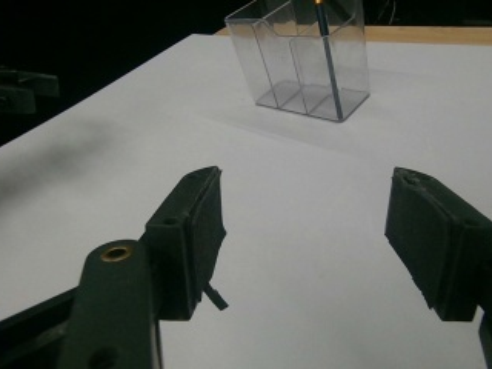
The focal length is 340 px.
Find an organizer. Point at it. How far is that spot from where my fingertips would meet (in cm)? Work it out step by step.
Where the fingertips would meet: at (305, 203), depth ≈ 11.2 cm
Organizer: at (303, 60), depth ≈ 30.2 cm
Ahead = object depth - fingertip depth = 30.2 - 11.2 = 19.0 cm
Right of the fingertips ≈ 1.3 cm
Down from the fingertips ≈ -11.8 cm
Straight-line distance = √(ahead² + right² + down²) = √(19.0² + 1.3² + (-11.8)²) = 22.4 cm
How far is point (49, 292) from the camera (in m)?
0.266
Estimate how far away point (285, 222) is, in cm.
25.5
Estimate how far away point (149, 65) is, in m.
0.617
